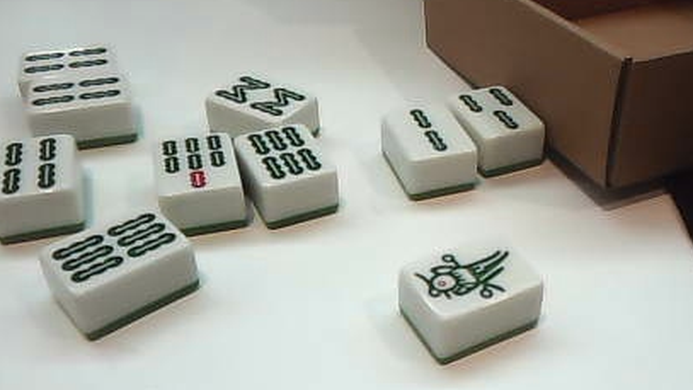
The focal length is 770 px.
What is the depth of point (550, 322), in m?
0.28
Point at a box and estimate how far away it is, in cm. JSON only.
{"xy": [687, 51], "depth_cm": 30.6}
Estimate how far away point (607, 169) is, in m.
0.33
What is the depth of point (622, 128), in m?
0.32
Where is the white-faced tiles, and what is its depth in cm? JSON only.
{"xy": [469, 302], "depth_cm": 26.0}
